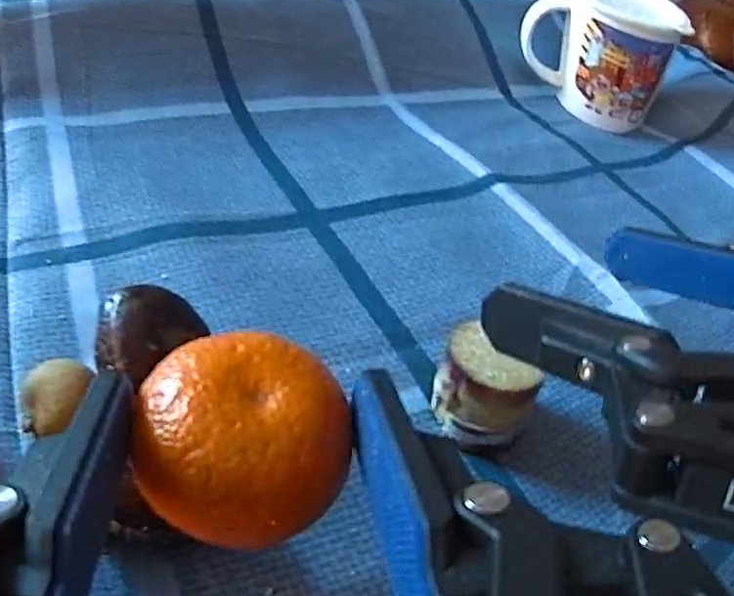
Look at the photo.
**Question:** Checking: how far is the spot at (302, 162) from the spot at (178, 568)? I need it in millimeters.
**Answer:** 216

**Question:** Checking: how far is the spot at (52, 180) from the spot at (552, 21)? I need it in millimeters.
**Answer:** 376

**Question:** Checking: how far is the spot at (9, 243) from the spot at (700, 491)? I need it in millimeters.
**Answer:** 249

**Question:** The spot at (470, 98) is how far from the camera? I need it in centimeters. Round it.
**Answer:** 41

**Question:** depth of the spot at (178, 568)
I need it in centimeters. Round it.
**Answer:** 14

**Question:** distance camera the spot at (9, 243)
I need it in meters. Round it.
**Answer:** 0.22

